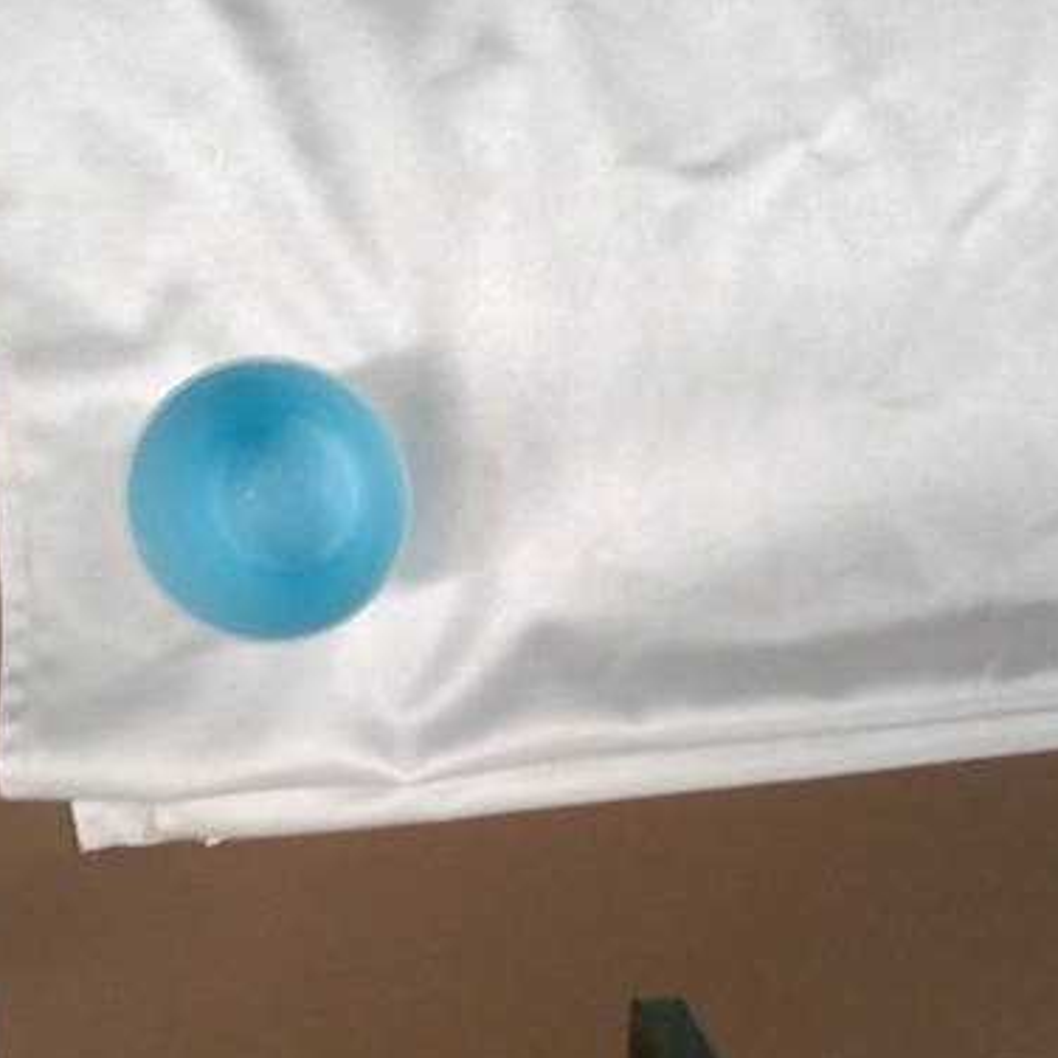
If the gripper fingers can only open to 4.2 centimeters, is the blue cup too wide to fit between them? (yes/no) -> Yes.
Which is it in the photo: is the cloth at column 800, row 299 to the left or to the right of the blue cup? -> right
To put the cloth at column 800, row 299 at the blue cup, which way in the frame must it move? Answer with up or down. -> down
